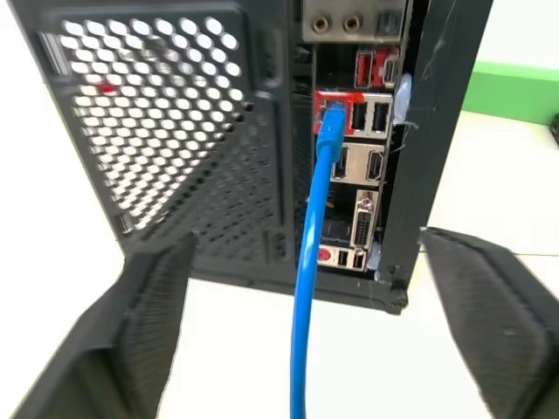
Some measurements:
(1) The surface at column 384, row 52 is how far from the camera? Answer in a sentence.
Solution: The distance between the lens and the surface at column 384, row 52 is 135mm.
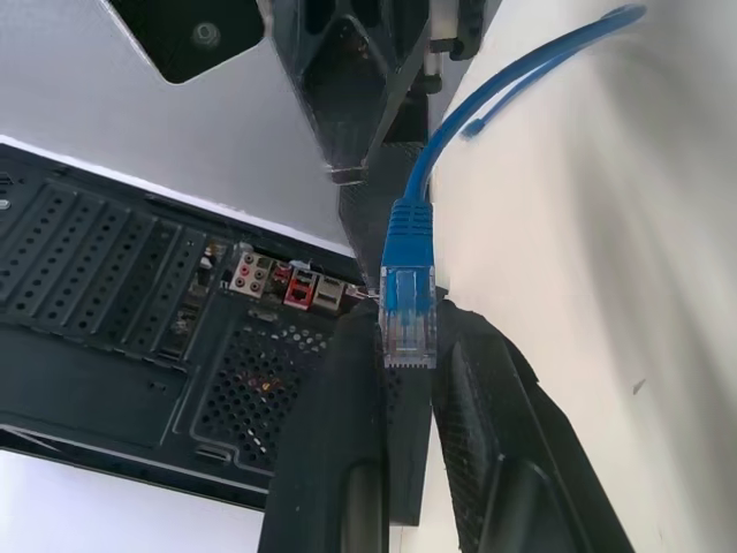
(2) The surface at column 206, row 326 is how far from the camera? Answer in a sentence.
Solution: The distance between the lens and the surface at column 206, row 326 is 332mm.
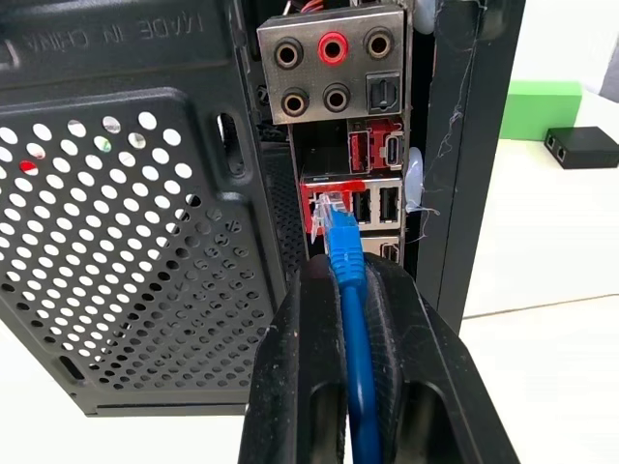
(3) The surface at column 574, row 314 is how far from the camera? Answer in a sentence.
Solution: The distance between the lens and the surface at column 574, row 314 is 229mm.
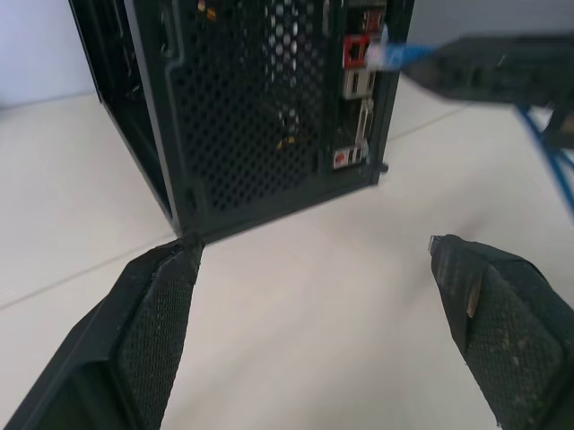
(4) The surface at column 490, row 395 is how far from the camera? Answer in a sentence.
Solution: The distance between the lens and the surface at column 490, row 395 is 74mm.
